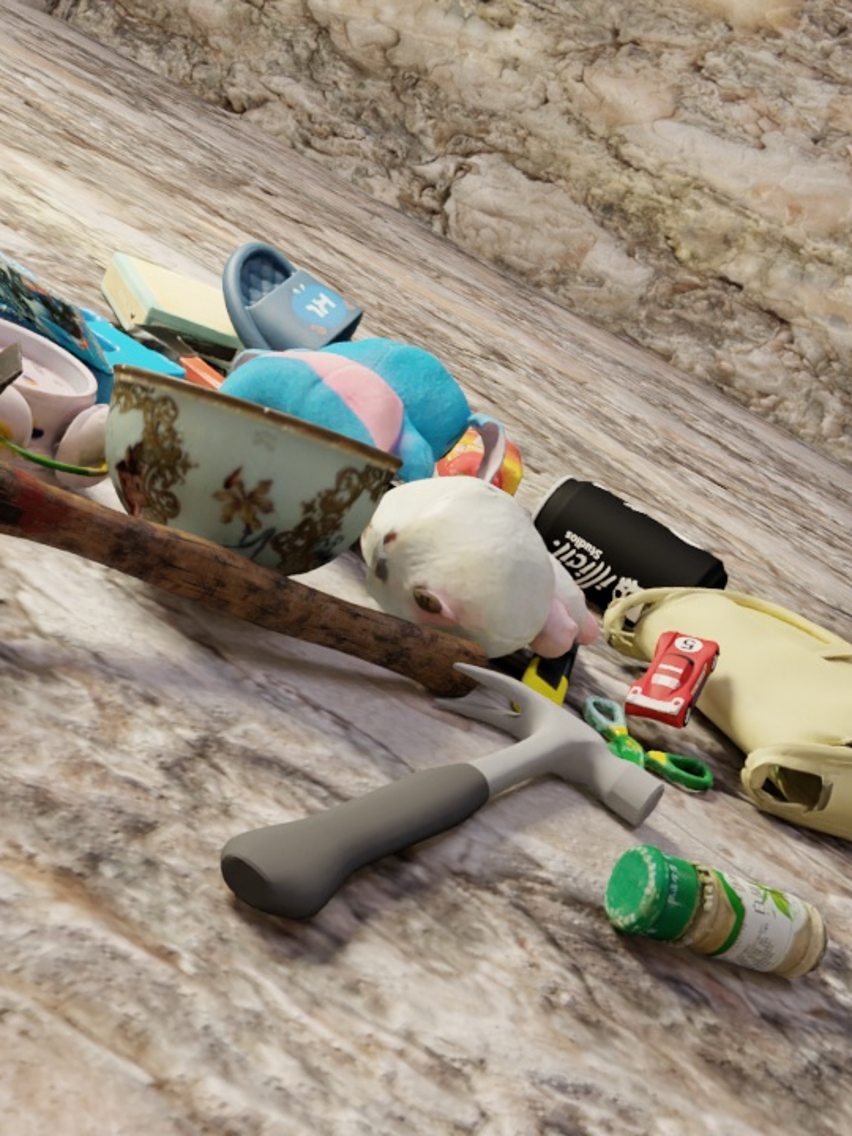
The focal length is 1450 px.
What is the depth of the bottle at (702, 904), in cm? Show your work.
Edges: (608, 881), (826, 944)
Actual size ~ 10.6 cm
Apparent size = sqrt((826 - 608)**2 + (944 - 881)**2) = 227 px
Distance from the camera = focal length * actual size / apparent size = 1450 * 10.6 / 227 = 67.7 cm
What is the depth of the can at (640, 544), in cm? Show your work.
Edges: (557, 484), (724, 588)
Actual size ~ 15.2 cm
Apparent size = sqrt((724 - 557)**2 + (588 - 484)**2) = 197 px
Distance from the camera = focal length * actual size / apparent size = 1450 * 15.2 / 197 = 111.9 cm
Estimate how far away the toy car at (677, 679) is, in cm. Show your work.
Edges: (692, 635), (650, 719)
Actual size ~ 5.9 cm
Apparent size = sqrt((692 - 650)**2 + (719 - 635)**2) = 94 px
Distance from the camera = focal length * actual size / apparent size = 1450 * 5.9 / 94 = 91.0 cm
